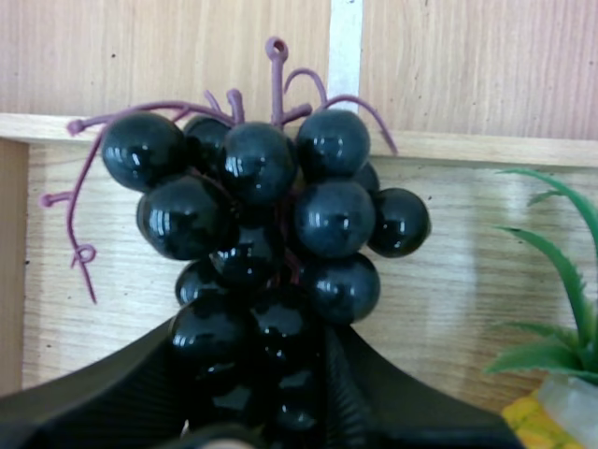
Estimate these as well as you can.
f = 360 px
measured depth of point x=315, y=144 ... 9 cm
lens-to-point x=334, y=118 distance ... 9 cm
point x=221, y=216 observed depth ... 8 cm
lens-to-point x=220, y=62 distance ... 14 cm
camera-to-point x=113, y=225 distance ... 14 cm
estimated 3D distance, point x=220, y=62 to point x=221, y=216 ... 8 cm
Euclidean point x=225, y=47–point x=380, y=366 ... 13 cm
